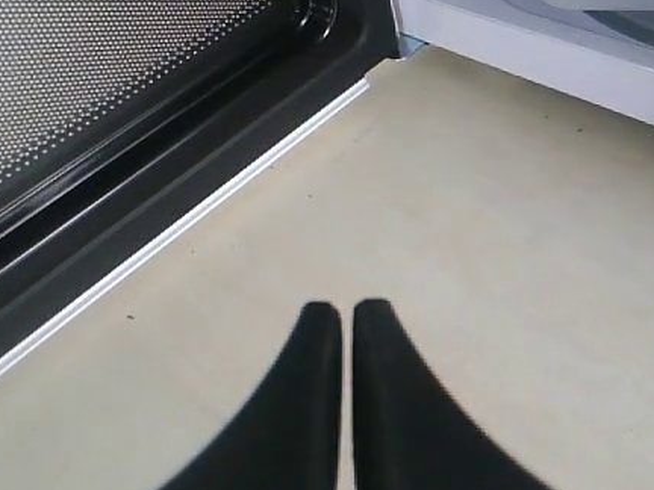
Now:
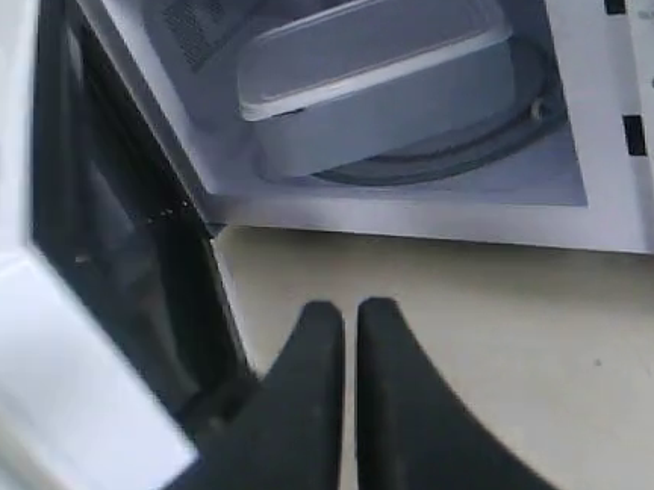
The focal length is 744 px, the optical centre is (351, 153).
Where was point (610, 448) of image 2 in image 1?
out of view
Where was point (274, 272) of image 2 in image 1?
[478, 128]
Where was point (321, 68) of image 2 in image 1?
out of view
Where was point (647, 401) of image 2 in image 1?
out of view
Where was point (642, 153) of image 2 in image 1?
out of view
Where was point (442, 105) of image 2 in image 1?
out of view
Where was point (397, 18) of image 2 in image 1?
out of view
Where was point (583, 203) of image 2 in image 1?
out of view
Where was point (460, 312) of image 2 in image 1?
out of view
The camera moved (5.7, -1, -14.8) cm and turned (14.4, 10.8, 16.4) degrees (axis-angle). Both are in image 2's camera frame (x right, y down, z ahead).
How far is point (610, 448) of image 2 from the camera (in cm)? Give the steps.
In image 1: out of view, so can't triangulate
Depth ~ 34.9 cm
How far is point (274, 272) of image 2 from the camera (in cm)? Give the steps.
In image 1: (478, 128)
Lens distortion: small
Corrected for the turn = (478, 128) rotated by (-14.4, -10.8, -16.4) degrees = (353, 299)
Shift in x = 353 - 274 = 79 px
Pixels from centre = 353 - 351 = 2 px
Depth = (focal length * move right - pixels from centre * move ahead) / shift = (744 * 5.7 - 2 * (-14.8)) / 79 = (4240.8 - (-29.6)) / 79 = 4270.4 / 79 = 54.1 cm
